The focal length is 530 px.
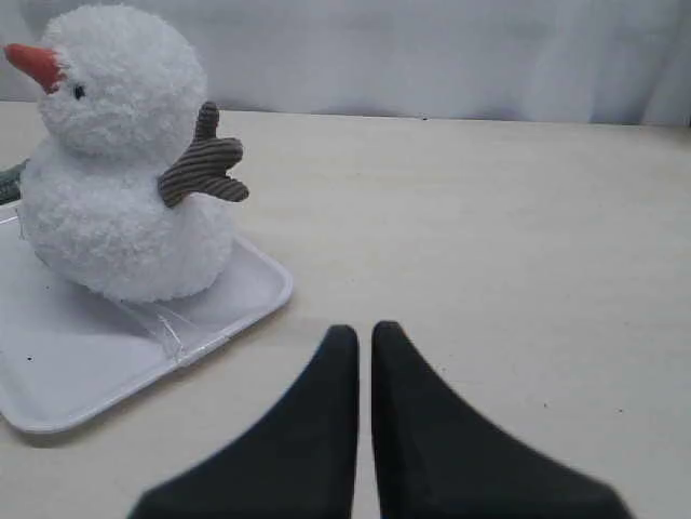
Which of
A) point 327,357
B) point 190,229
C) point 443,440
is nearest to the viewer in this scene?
point 443,440

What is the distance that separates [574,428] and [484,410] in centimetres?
5.5

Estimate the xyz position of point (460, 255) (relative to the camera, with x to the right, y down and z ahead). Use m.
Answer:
(0.102, 0.015, 0.469)

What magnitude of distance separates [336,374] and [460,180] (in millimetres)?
520

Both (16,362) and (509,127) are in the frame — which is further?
(509,127)

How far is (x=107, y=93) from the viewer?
12.38 inches

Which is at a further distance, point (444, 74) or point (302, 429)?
point (444, 74)

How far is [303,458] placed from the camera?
64 mm

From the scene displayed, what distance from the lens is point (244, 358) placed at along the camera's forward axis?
359mm

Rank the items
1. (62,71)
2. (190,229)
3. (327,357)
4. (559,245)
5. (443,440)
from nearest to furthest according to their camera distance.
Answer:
(443,440), (327,357), (62,71), (190,229), (559,245)

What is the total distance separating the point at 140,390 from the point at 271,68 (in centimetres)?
48.1

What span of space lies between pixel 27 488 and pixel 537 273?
38.6cm

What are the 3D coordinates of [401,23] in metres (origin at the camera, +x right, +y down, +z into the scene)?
(0.070, -0.266, 0.662)

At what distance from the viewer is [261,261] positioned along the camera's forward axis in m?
0.440

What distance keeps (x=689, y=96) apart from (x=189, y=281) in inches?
27.40

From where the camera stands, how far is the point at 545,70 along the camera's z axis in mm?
695

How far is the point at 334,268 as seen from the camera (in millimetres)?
445

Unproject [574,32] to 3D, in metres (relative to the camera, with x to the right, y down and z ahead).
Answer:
(0.286, -0.255, 0.668)

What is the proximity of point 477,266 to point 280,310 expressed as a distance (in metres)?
0.175

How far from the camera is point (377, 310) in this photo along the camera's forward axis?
1.330 feet

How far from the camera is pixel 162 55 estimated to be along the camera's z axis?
0.332 meters

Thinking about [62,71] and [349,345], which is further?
[62,71]

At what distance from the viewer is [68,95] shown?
31.4 centimetres
